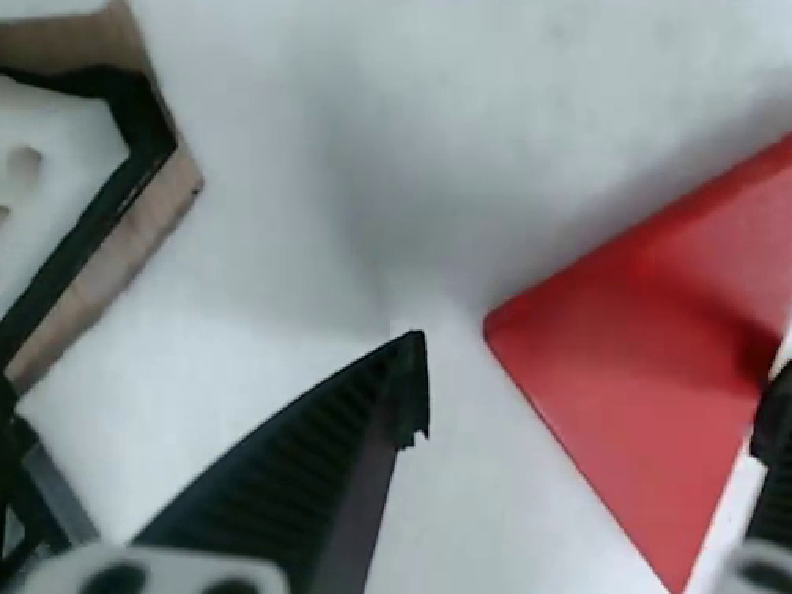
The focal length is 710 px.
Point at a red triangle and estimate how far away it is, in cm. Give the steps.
Position in the image: (666, 325)
Edge pixels: (563, 270), (775, 355)
Size in the image = √((775 − 563)² + (355 − 270)²) = 228 px
Physical size ≈ 4.1 cm
Depth = focal length × physical size ÷ size in the image = 710 × 4.1 ÷ 228 = 12.8 cm
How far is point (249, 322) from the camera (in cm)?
12.5
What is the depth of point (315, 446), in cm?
9.7
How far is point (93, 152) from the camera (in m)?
0.102
